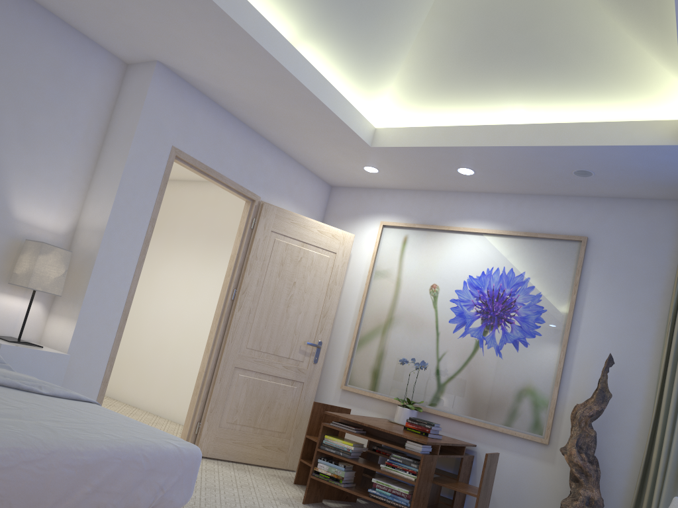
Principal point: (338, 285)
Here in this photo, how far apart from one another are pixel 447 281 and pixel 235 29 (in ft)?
7.98

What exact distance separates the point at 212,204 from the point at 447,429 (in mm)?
3458

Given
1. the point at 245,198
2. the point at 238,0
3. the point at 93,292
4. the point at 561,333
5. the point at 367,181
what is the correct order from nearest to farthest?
the point at 238,0 → the point at 93,292 → the point at 561,333 → the point at 245,198 → the point at 367,181

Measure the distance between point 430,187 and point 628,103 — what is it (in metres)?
1.71

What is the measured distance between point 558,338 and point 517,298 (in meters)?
0.41

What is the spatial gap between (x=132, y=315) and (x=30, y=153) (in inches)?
128

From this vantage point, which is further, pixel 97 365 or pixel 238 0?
pixel 97 365

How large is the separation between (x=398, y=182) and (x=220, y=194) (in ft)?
7.23

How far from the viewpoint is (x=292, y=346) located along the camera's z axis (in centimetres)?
473

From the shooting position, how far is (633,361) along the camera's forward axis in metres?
3.79

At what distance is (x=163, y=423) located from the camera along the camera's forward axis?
5.53 meters

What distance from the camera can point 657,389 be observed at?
3.58 meters

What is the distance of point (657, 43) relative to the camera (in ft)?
9.91

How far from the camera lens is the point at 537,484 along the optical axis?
3.91m

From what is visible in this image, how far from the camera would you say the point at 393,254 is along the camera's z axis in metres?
4.91

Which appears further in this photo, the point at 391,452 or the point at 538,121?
the point at 391,452

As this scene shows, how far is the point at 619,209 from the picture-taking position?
4.07 m

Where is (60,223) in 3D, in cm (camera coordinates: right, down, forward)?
(-173, -38, 364)

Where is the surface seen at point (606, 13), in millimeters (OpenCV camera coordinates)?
(1425, -1451, 3127)

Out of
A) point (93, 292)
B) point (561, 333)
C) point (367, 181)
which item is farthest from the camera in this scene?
point (367, 181)

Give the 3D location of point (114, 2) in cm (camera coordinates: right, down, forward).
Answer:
(-121, -152, 316)

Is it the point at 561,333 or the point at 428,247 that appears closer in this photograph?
the point at 561,333

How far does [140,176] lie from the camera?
3723 millimetres
